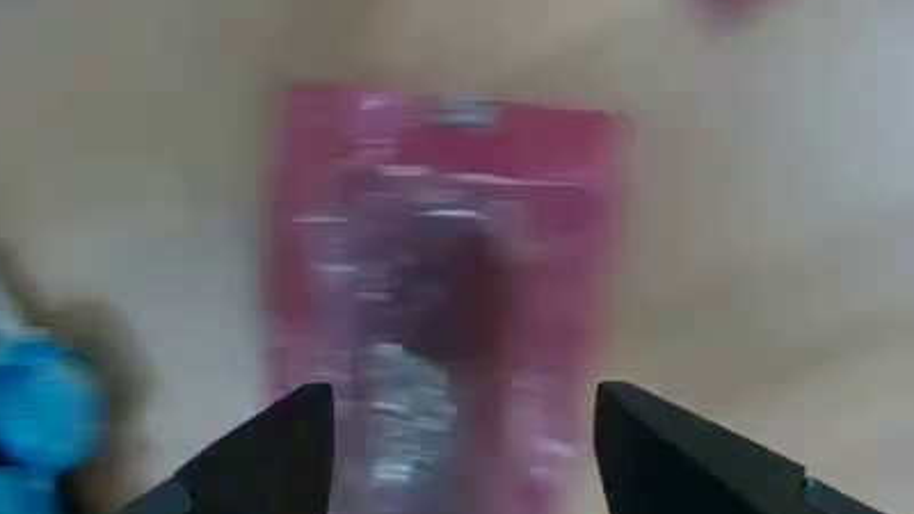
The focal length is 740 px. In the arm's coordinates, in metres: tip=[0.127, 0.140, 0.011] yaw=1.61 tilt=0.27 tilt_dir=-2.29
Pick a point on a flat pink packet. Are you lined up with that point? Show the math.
Flat pink packet: at (437, 366)
Going straight down, the gripper lands at: (490, 372)
Gap right in the image ≈ -0.010 m
Gap up in the image ≈ 0.000 m
Image right, in the arm's axes = (cos(yaw), sin(yaw)) = (cos(1.61), sin(1.61)) = (-0.039, 0.999)
Image up, in the arm's axes = (-sin(yaw), cos(yaw)) = (-0.999, -0.039)
Move = gap right * image right + gap up * image up = -0.010 * (-0.039, 0.999) + 0.000 * (-0.999, -0.039) = (0.000, -0.010) m
Goal = tip + move = (0.127, 0.140) + (0.000, -0.010) = (0.127, 0.130) m
Distance to move = sqrt(0.000^2 + (-0.010)^2) = 0.010 m
Lined up (within 0.02 m)? 0.010 < 0.02, so yes
